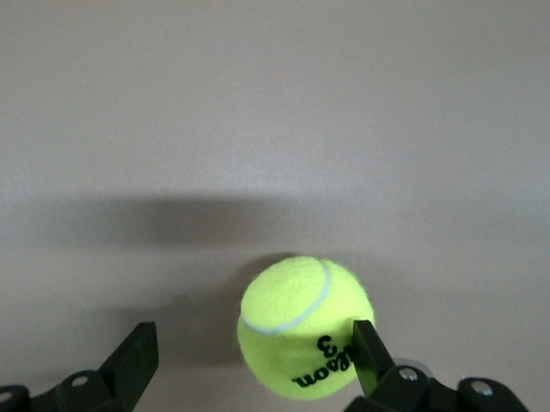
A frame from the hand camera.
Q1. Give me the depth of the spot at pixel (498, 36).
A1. Approximately 21.2cm

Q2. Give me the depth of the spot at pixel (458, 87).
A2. Approximately 21.0cm

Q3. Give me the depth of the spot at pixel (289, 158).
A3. Approximately 20.1cm

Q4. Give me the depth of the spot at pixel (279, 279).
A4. Approximately 16.4cm

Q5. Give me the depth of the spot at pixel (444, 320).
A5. Approximately 20.7cm

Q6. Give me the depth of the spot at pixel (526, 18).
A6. Approximately 21.4cm

